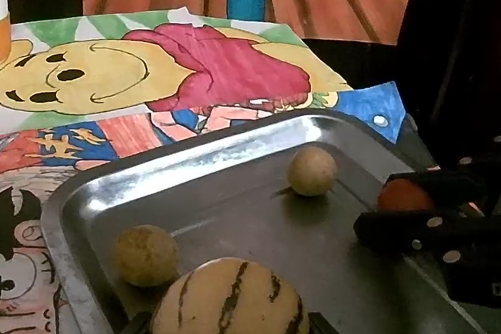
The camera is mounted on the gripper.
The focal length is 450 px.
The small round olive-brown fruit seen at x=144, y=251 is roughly 2.7 centimetres across.
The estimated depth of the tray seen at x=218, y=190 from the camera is 24.8 centimetres.
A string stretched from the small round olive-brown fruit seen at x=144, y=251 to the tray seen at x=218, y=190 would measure 7.7 centimetres.
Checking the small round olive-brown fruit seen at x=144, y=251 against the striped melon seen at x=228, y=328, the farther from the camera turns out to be the small round olive-brown fruit.
